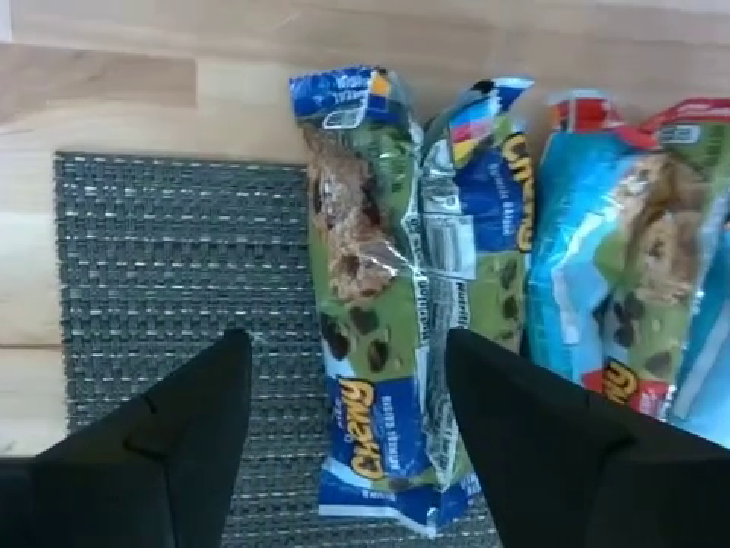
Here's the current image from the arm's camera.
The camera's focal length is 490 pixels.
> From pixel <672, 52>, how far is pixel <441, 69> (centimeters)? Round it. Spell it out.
eight centimetres
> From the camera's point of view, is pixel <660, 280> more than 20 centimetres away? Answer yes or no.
no
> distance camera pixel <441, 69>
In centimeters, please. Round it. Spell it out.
fifteen centimetres
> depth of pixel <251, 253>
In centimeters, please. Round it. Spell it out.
fifteen centimetres
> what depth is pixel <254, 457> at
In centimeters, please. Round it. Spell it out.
sixteen centimetres
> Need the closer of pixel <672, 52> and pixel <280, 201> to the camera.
pixel <280, 201>
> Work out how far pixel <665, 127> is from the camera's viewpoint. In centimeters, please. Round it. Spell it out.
sixteen centimetres
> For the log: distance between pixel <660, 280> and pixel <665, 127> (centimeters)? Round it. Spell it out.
five centimetres
